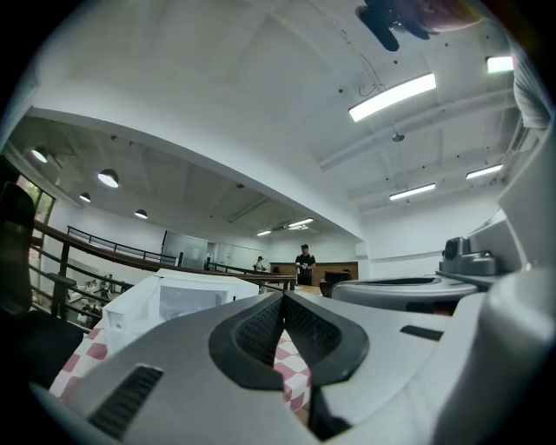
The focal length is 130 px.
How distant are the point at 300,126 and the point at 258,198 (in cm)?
286.4

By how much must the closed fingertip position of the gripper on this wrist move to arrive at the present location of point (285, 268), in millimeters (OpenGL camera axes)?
(236, -1853, -5546)

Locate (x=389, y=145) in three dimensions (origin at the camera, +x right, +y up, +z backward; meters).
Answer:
(2.417, 1.759, -2.125)

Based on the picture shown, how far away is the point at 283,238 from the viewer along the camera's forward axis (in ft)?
21.93

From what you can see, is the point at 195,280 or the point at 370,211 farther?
the point at 370,211

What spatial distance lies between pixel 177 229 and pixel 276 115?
18.897 feet

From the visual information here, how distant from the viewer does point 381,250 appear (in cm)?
383.1

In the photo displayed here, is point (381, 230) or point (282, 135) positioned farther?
point (381, 230)

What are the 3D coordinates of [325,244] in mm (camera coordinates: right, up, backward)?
(1949, -836, -5430)

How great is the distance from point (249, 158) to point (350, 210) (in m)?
3.38

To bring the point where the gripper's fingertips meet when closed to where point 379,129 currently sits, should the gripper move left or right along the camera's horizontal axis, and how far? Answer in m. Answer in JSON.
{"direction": "right", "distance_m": 1.943}

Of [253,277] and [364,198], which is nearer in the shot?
[253,277]

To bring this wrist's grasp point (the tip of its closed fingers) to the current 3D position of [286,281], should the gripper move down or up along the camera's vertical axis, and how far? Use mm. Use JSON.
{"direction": "down", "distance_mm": 760}

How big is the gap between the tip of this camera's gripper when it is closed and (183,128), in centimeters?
192.5

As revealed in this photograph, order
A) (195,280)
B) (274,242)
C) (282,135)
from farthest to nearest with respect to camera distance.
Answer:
(274,242) > (282,135) > (195,280)

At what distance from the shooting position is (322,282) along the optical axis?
156.5 centimetres

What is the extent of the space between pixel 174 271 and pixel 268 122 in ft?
8.76

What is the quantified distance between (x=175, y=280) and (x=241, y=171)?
144.5 cm

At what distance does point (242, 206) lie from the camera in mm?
5233

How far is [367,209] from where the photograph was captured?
4.15 meters

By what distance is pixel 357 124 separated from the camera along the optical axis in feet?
6.49

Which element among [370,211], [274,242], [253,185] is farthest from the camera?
[274,242]

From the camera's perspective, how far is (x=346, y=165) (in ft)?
9.60

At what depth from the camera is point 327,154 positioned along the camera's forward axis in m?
2.79

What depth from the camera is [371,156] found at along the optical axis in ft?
8.23

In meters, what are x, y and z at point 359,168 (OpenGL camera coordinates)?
(2.031, 1.465, -2.915)

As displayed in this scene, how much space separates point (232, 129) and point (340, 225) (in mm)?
2950
